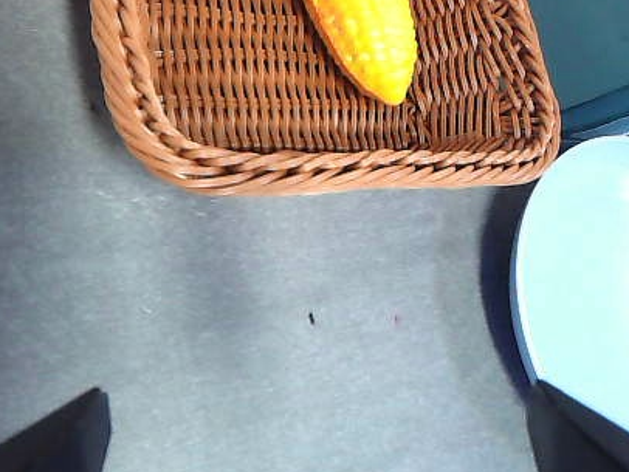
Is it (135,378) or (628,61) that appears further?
(628,61)

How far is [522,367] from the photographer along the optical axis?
0.350 m

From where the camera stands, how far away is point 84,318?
0.267 meters

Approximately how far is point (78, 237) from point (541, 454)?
20.9 cm

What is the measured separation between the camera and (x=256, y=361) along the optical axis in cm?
29.1

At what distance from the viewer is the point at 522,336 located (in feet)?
1.079

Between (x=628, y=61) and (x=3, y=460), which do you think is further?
(x=628, y=61)

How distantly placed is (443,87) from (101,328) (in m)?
0.197

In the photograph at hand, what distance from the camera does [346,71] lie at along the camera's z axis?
32.0 centimetres

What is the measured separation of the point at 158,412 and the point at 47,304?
2.29 inches

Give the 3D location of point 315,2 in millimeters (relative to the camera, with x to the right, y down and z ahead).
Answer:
(0, -105, 315)

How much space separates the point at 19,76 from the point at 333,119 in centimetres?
13.6

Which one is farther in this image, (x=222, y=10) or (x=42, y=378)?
(x=222, y=10)

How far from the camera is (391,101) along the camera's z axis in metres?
0.320

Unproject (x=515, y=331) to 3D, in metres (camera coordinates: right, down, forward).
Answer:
(0.096, 0.046, 0.336)

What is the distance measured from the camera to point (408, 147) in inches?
13.70

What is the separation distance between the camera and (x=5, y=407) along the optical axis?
24.7 centimetres

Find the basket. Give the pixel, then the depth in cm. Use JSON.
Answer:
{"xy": [281, 95], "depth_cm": 32.1}
